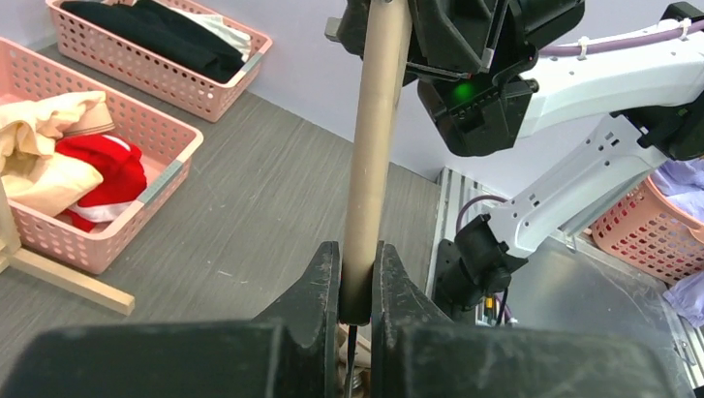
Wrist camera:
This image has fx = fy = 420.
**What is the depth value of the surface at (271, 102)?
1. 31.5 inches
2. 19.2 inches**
1

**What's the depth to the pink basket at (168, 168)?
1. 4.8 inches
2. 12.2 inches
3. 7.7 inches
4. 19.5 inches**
4

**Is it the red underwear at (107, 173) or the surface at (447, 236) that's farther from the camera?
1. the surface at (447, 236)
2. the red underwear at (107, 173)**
1

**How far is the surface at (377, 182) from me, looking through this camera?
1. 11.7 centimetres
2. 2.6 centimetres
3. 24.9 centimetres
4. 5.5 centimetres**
1

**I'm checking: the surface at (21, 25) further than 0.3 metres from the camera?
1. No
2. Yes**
2

